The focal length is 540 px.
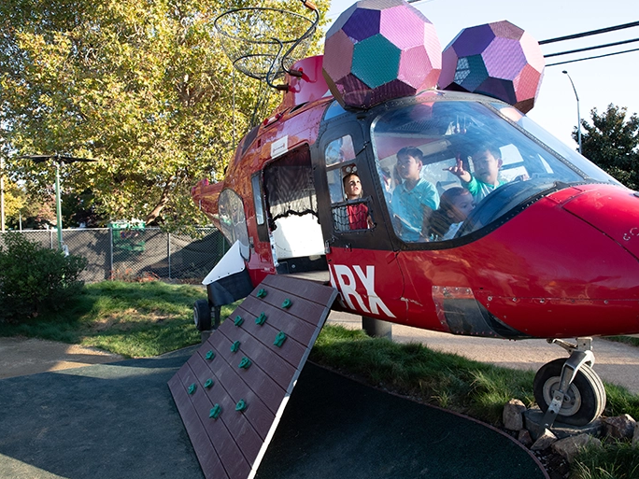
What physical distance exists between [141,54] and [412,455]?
44.4ft

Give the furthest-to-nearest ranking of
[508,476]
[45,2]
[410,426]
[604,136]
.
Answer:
[604,136], [45,2], [410,426], [508,476]

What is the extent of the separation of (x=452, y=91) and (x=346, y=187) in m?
1.15

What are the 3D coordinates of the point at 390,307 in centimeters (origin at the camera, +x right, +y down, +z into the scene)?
(54, 51, 401)

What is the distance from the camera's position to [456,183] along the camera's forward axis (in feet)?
11.5

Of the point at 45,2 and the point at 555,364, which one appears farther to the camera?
the point at 45,2

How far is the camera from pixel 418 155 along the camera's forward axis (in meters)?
3.77

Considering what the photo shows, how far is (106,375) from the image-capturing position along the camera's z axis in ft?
23.2

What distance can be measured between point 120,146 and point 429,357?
38.3 ft

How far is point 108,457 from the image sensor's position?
4457mm

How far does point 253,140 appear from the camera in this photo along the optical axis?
6.72 meters

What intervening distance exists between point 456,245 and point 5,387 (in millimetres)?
5741

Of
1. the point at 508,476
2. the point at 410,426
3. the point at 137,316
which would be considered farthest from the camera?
the point at 137,316

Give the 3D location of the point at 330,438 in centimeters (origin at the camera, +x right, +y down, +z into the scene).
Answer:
(9, 166, 447)

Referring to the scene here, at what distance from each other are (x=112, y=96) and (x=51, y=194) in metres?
7.60

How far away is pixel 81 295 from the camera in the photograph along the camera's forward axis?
1195 cm

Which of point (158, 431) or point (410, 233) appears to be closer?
point (410, 233)

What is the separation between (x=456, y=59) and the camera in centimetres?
495

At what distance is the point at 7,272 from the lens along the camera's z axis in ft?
34.1

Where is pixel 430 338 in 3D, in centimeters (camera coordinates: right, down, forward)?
(181, 162, 871)

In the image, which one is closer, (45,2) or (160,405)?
(160,405)

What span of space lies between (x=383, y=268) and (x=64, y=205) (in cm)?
2925

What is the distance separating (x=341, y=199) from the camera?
4.43 m
